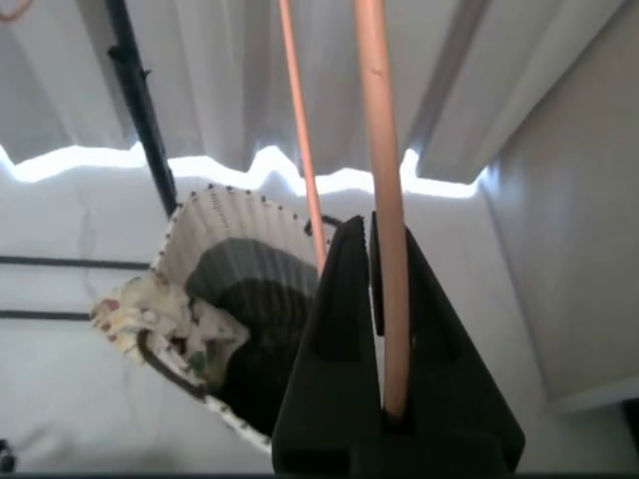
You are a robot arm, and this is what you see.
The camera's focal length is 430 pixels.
Which has the lower depth value, the spot at (346, 189) or the spot at (193, 232)?
The spot at (193, 232)
What is the true 3D distance from the spot at (193, 232) to the spot at (503, 60)? Report lengths in cm. No need to be exact.
Roughly 80 cm
how far away is the spot at (257, 293) from the camera in this shot
Report lengths in cm. No need to be exact.
Roughly 104 cm
I'd like the distance from the camera to the spot at (503, 60). Report lengths in cm. No need to be exact.
Roughly 98 cm
between the spot at (501, 160) and the spot at (268, 309) which is further from camera
The spot at (501, 160)
What's the camera's distance to the spot at (179, 116)? Report lengths in cm. No need to be exact.
Roughly 112 cm
Q: distance between the spot at (257, 293) and the spot at (346, 189)? Report lengths in cm. No need to be exact.
Roughly 47 cm
